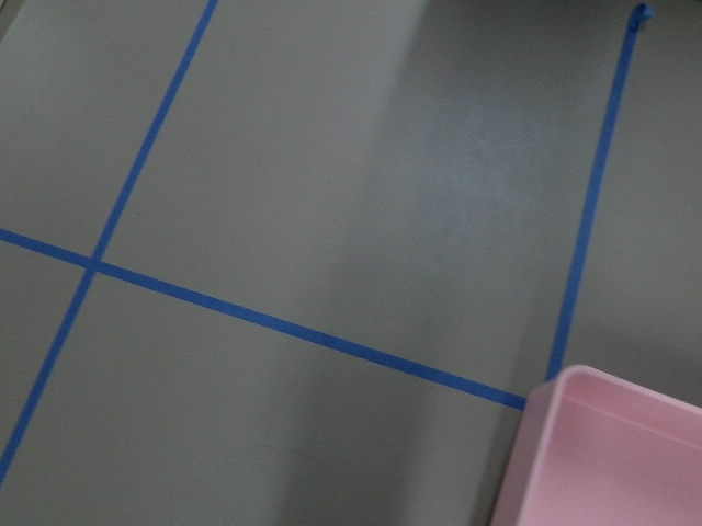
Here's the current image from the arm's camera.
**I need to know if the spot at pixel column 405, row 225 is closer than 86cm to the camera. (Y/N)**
Y

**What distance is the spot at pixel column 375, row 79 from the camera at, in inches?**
18.7

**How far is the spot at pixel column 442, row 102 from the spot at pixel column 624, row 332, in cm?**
25.0

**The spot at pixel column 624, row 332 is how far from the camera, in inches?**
15.8

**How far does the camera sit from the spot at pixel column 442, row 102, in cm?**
46.4

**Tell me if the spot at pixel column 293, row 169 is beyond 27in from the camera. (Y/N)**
N

